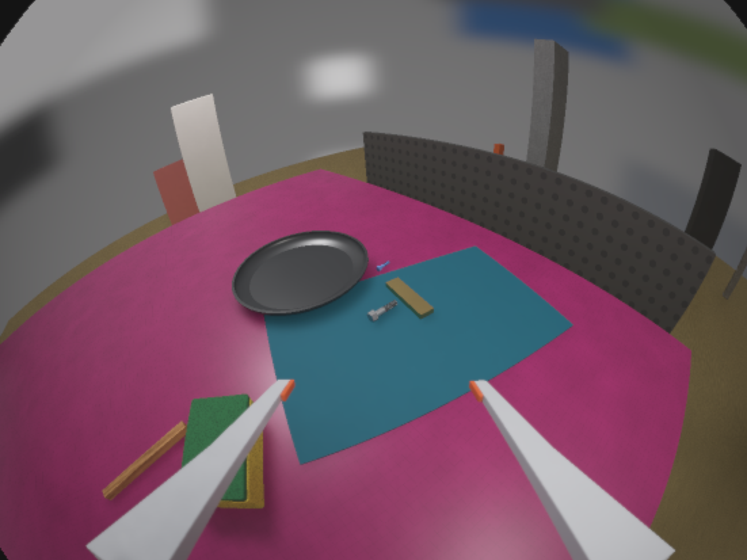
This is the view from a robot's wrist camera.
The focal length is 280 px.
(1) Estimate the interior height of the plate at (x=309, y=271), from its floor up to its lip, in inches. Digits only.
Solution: 0.6
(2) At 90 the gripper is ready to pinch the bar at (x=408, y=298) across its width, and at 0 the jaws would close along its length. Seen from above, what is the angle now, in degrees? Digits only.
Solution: 58
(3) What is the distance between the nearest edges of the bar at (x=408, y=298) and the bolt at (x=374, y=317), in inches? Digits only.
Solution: 0.4
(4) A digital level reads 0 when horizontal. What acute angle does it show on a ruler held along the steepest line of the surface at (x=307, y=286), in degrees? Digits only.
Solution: 0
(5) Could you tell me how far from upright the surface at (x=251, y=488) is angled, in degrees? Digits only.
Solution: 1
